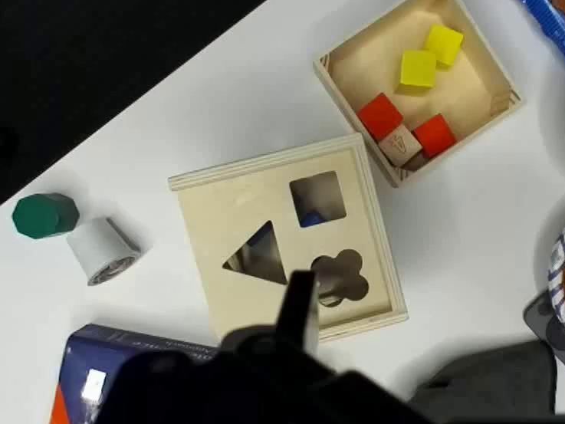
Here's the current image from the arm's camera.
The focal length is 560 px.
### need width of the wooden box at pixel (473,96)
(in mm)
About 135 millimeters

